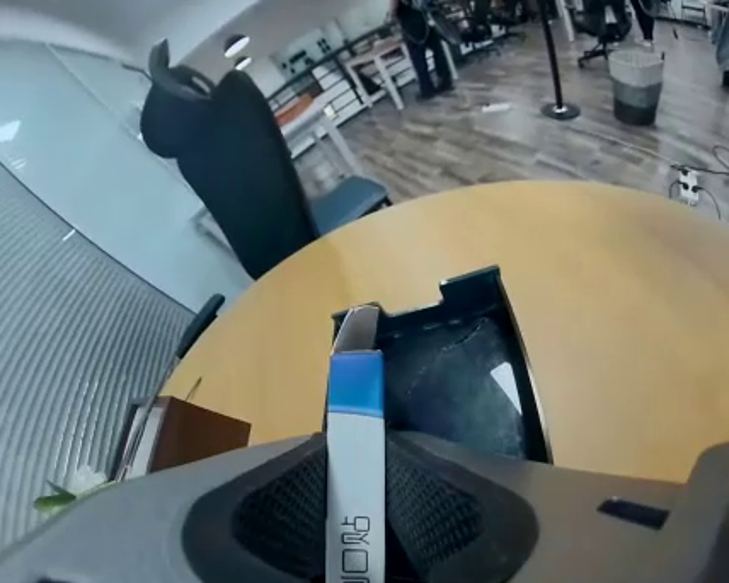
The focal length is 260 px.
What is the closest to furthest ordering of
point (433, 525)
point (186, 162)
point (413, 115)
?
point (433, 525) → point (186, 162) → point (413, 115)

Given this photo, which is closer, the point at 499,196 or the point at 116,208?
the point at 499,196

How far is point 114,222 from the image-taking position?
73.9cm

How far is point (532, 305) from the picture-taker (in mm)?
183

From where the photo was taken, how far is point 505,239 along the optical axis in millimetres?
230

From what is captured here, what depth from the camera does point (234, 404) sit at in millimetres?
270

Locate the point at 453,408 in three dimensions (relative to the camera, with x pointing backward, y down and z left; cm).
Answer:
(-16.2, 7.9, -6.2)

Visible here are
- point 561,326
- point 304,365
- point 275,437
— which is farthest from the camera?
point 304,365

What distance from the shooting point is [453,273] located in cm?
23.7

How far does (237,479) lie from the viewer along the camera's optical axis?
0.180 feet

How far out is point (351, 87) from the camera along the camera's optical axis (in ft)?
10.121

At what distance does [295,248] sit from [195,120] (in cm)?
31.2

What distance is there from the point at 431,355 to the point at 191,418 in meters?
0.215

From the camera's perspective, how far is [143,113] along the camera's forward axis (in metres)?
0.391

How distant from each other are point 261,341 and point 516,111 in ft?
7.347

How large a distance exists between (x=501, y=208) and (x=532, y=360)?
16.6cm

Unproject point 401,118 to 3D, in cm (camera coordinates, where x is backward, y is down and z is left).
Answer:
(-245.6, -183.0, -40.7)

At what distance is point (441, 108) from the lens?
2138 mm

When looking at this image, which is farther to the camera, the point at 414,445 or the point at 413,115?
the point at 413,115

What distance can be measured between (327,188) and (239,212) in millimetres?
1829

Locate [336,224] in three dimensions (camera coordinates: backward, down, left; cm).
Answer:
(-103.5, -27.7, 11.3)

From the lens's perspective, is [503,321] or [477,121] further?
[477,121]

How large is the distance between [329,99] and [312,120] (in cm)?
275.6
